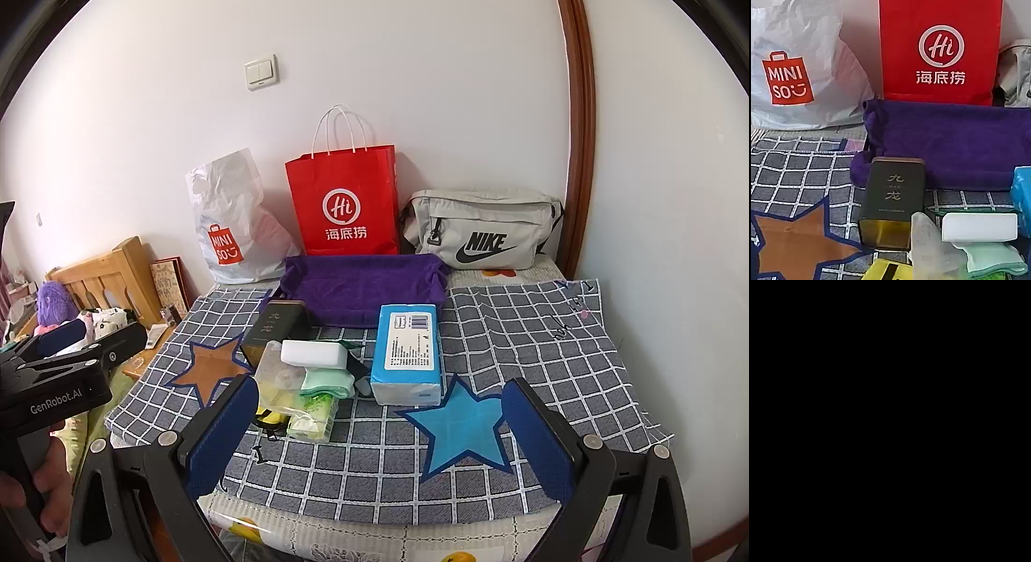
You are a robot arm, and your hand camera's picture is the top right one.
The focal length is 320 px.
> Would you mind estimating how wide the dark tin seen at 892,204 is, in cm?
About 7.6 cm
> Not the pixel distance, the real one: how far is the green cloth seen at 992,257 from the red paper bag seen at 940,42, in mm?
About 400 mm
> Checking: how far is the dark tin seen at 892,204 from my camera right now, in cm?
About 39.6 cm
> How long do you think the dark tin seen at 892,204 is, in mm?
About 132 mm
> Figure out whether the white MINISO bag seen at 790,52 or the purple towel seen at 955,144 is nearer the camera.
The white MINISO bag
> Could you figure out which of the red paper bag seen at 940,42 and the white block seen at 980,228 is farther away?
The red paper bag
